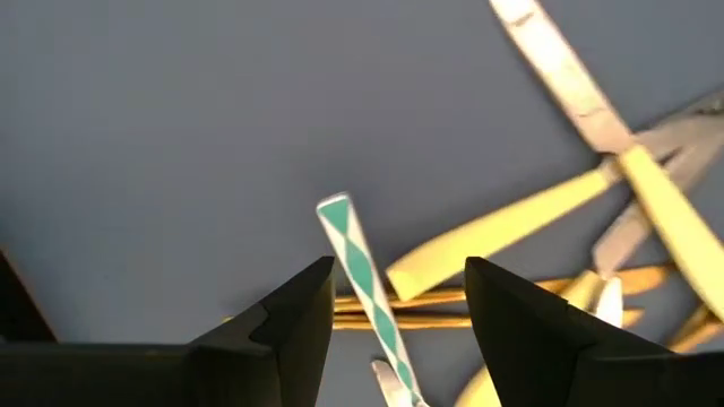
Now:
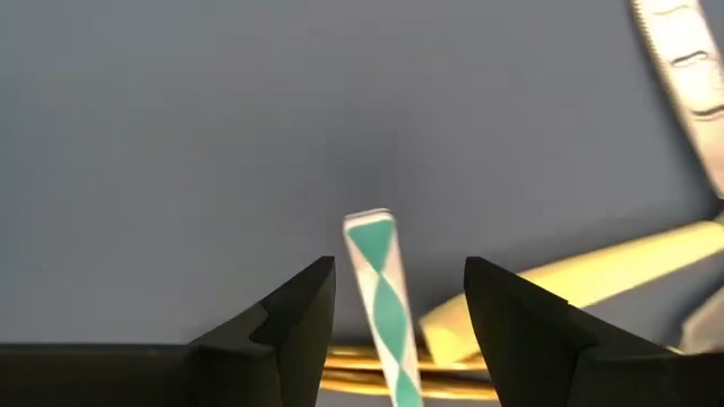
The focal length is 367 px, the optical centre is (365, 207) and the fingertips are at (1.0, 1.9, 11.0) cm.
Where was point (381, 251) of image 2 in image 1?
[344, 220]
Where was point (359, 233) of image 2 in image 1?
[326, 210]
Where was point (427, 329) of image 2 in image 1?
[392, 275]
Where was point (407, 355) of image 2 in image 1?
[378, 294]
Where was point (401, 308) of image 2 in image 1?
[366, 259]
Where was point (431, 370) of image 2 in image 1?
[401, 307]
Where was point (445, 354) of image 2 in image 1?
[407, 293]
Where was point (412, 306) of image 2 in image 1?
[375, 257]
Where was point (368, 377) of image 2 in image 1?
[355, 317]
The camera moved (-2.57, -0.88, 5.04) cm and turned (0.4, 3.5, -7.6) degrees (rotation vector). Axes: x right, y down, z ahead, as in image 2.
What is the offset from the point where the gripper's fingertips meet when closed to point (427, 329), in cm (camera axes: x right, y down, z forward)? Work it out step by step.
In image 1: (392, 275)
Lens distortion: small
Corrected for the turn = (392, 275) rotated by (-0.4, -3.5, 7.6) degrees = (360, 279)
Parallax in x = 360 − 427 = -67 px
Pixels from centre = 360 − 365 = -5 px
Depth = (focal length × move right − pixels from centre × move ahead) ÷ parallax = (367 × (-2.57) − (-5) × 5.04) ÷ (-67) = (-943.19 − (-25.2)) ÷ (-67) = -917.99 ÷ (-67) = 13.7 cm
Right of the camera = (x − centre x) × depth ÷ focal length = (427 − 365) × 13.7 ÷ 367 = 2.3 cm
Down from the camera = (y − centre y) × depth ÷ focal length = (329 − 207) × 13.7 ÷ 367 = 4.6 cm
From the fingertips = (right, down, depth) − fingertips = (2.3, 4.6, 13.7) − (1.0, 1.9, 11.0) = (1.3, 2.7, 2.7) cm
Is that point where the fingertips would close? no
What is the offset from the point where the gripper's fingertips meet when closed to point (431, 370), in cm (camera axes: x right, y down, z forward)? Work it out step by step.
In image 1: (401, 307)
Lens distortion: small
Corrected for the turn = (401, 307) rotated by (-0.4, -3.5, 7.6) degrees = (365, 312)
Parallax in x = 365 − 431 = -66 px
Pixels from centre = 365 − 365 = 0 px
Depth = (focal length × move right − pixels from centre × move ahead) ÷ parallax = (367 × (-2.57) − 0 × 5.04) ÷ (-66) = (-943.19 − 0) ÷ (-66) = -943.19 ÷ (-66) = 14.3 cm
Right of the camera = (x − centre x) × depth ÷ focal length = (431 − 365) × 14.3 ÷ 367 = 2.6 cm
Down from the camera = (y − centre y) × depth ÷ focal length = (370 − 207) × 14.3 ÷ 367 = 6.4 cm
From the fingertips = (right, down, depth) − fingertips = (2.6, 6.4, 14.3) − (1.0, 1.9, 11.0) = (1.6, 4.5, 3.3) cm
Is that point where the fingertips would close? no
